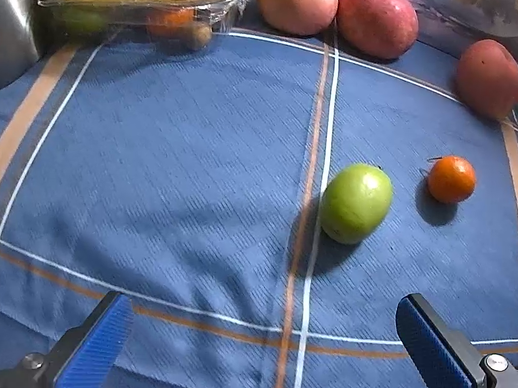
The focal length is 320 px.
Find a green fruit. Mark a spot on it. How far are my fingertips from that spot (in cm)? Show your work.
Where the fingertips would meet: pixel (260, 282), depth: about 13.1 cm
Green fruit: pixel (355, 201), depth: about 16.0 cm
Forward = object depth - fingertip depth = 16.0 - 13.1 = 2.9 cm
Right of the fingertips: about 4.9 cm
Down from the fingertips: about -3.4 cm
Straight-line distance = sqrt(forward^2 + right^2 + down^2) = sqrt(2.9^2 + 4.9^2 + (-3.4)^2) = 6.6 cm
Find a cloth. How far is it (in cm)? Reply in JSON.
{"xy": [165, 180], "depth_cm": 18.5}
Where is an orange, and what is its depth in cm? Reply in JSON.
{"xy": [453, 178], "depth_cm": 18.5}
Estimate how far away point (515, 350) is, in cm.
16.4
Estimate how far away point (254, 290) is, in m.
0.17
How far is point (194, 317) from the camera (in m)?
0.16
